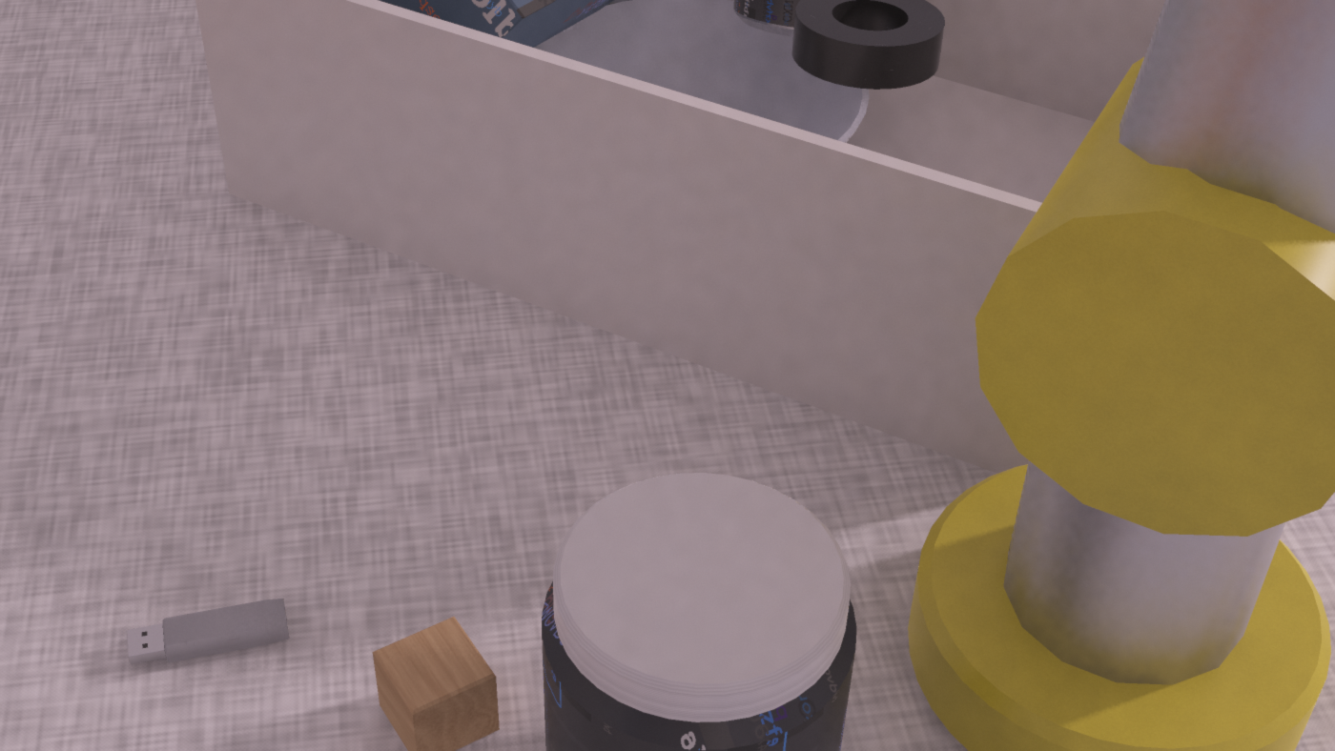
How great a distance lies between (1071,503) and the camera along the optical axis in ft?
1.660

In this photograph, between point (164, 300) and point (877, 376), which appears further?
point (164, 300)

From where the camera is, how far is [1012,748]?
0.533m

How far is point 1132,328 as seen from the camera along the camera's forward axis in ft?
1.422

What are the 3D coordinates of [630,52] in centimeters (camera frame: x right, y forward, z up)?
(-1.8, 83.1, 15.6)

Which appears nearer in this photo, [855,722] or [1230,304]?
[1230,304]

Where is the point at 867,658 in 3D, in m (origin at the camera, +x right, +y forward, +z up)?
(0.068, 0.584, -0.096)

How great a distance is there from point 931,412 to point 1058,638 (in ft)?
0.445

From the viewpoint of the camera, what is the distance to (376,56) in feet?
2.241

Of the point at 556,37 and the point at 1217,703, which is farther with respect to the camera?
the point at 556,37

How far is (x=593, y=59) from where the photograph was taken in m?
0.823

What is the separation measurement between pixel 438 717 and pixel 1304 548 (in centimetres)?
32.1

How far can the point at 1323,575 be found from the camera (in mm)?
618

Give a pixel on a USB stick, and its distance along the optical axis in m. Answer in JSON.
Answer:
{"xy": [210, 632], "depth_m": 0.575}

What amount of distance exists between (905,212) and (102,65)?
1.500 feet

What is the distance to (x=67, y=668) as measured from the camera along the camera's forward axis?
0.572m

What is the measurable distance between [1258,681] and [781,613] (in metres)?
0.179

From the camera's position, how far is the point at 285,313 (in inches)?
28.17
